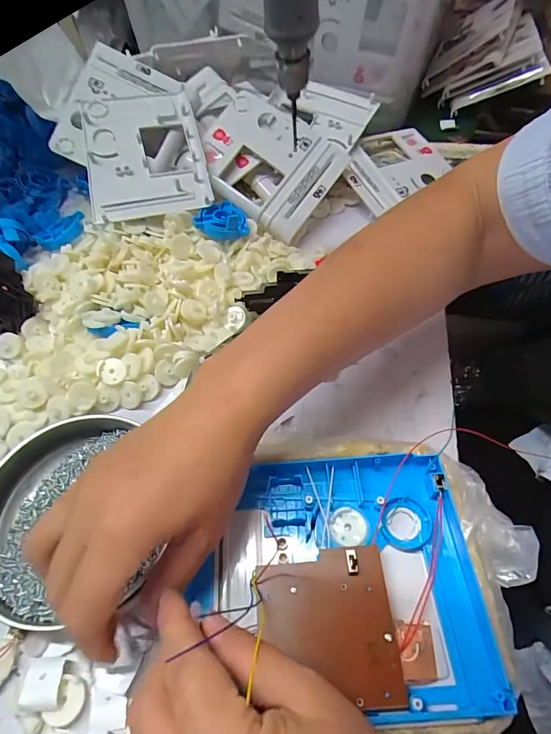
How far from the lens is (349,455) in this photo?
268 millimetres

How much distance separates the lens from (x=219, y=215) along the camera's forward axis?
16.60 inches

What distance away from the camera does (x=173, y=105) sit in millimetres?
440

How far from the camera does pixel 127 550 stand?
17.3 centimetres

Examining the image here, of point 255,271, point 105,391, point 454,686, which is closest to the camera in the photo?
point 454,686

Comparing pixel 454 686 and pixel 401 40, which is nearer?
pixel 454 686

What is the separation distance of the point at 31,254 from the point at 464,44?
63.6 centimetres

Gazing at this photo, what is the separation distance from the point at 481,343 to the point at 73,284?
0.755 m

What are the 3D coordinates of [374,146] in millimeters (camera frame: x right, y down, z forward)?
(124, -277, 514)

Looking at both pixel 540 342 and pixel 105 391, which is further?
pixel 540 342

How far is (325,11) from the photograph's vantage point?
484mm

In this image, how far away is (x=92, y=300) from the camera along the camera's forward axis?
1.210ft

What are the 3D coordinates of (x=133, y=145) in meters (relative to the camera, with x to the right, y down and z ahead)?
(-0.148, -0.231, 0.427)

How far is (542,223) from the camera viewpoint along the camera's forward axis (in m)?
0.233

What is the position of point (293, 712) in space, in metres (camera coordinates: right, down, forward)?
(0.007, 0.131, 0.152)

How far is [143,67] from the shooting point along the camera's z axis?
17.73 inches

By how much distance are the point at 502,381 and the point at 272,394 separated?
32.08 inches

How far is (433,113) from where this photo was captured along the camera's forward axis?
0.606 meters

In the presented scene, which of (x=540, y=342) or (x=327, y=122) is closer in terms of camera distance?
(x=327, y=122)

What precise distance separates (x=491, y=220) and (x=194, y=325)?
25.2 cm

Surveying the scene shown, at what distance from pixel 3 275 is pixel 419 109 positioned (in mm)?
610

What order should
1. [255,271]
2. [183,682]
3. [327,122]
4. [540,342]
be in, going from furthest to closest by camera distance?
1. [540,342]
2. [327,122]
3. [255,271]
4. [183,682]

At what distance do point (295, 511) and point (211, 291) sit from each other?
22.3 cm
